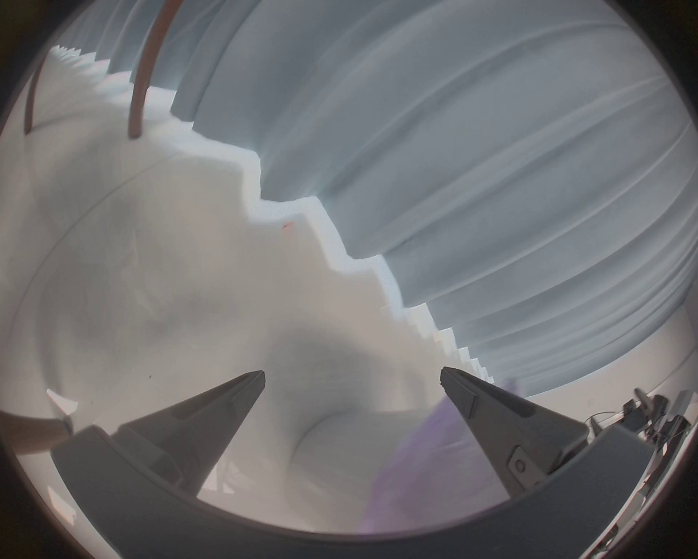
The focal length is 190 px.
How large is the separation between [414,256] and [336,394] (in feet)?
1.16

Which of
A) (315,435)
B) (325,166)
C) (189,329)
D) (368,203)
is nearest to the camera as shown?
(189,329)

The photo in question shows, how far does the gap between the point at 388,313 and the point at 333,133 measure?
1.287 ft

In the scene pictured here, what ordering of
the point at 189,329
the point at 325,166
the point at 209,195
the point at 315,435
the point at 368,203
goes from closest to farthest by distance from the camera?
the point at 189,329, the point at 315,435, the point at 209,195, the point at 325,166, the point at 368,203

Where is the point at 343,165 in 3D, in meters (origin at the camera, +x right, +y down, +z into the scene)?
(-0.011, -0.223, 0.333)

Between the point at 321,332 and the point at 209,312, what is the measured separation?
0.549 feet

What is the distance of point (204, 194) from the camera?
9.31 inches

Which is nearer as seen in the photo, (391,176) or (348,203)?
(391,176)

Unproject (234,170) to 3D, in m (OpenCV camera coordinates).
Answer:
(-0.219, -0.209, 0.293)

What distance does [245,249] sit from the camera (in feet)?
0.85

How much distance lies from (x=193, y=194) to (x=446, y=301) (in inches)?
25.01

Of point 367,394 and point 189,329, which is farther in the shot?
point 367,394

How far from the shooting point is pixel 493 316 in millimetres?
557

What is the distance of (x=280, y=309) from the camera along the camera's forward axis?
0.870 feet

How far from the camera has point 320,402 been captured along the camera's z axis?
0.24 metres

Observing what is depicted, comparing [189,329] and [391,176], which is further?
[391,176]

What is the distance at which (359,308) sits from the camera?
39.0cm

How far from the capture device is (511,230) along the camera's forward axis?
12.05 inches

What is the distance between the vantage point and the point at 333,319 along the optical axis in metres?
0.33

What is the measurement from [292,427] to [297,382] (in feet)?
0.20

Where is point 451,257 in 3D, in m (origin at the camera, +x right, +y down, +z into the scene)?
(0.231, -0.052, 0.395)

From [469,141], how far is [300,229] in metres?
0.34

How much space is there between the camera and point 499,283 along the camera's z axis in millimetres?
424
